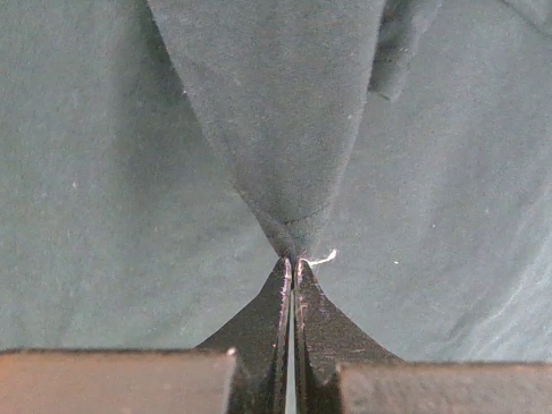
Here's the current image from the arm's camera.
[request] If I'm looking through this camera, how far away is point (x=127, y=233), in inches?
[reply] 6.9
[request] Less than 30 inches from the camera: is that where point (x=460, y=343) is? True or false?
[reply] True.
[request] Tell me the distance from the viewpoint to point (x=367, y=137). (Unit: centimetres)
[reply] 20.6
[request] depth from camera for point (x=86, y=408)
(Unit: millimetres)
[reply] 31
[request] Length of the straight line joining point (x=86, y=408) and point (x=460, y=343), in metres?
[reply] 0.341
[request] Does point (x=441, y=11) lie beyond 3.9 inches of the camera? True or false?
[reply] True.
